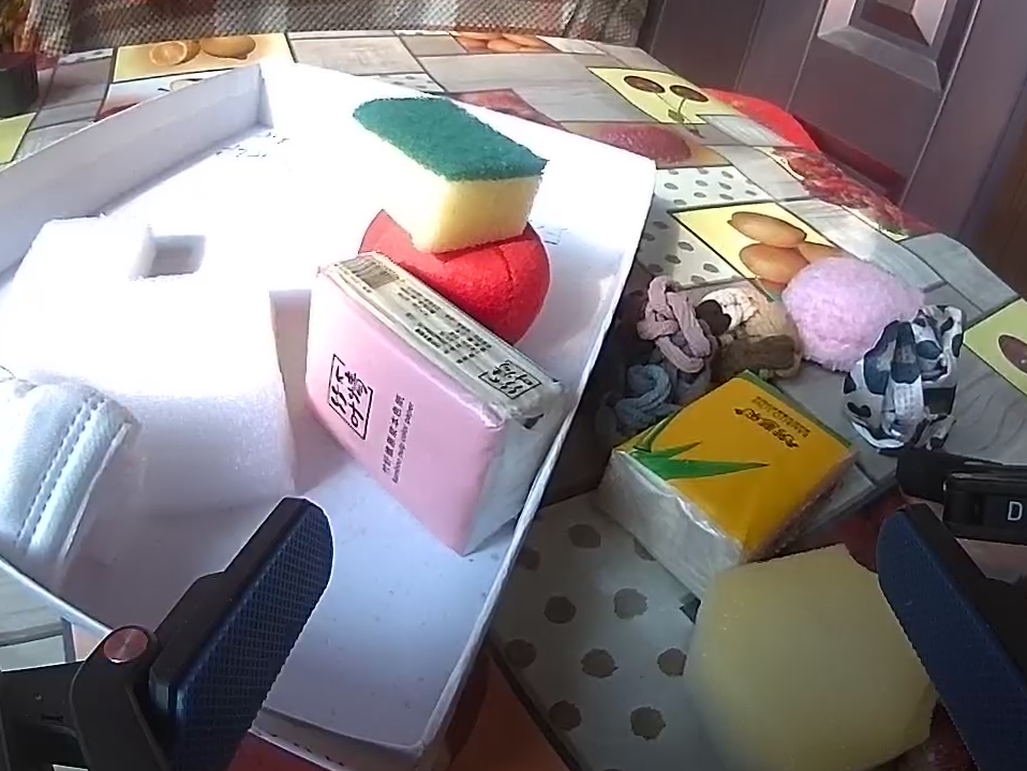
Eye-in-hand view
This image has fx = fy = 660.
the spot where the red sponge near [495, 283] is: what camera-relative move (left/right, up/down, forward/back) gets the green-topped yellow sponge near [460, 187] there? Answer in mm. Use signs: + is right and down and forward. 7, 26, 21
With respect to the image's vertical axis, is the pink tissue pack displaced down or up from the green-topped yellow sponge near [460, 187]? down
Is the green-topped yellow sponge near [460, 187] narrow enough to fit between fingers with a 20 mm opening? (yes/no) no
